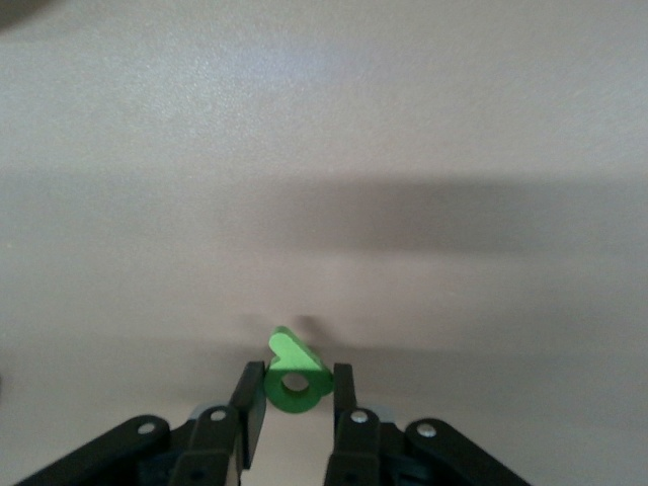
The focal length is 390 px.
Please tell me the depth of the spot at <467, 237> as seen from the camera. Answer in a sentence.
The depth of the spot at <467, 237> is 16.2 centimeters.
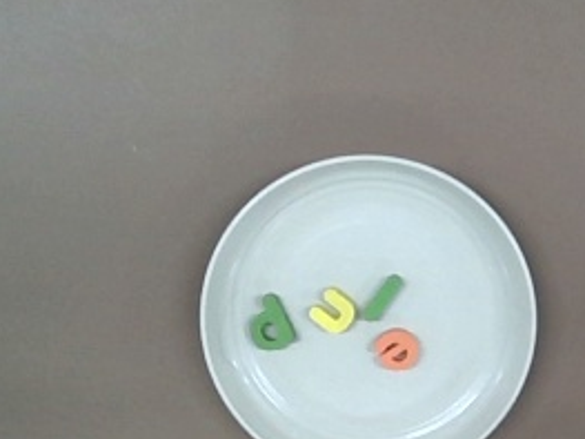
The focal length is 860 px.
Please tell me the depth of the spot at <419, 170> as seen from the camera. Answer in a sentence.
The depth of the spot at <419, 170> is 49.3 centimeters.
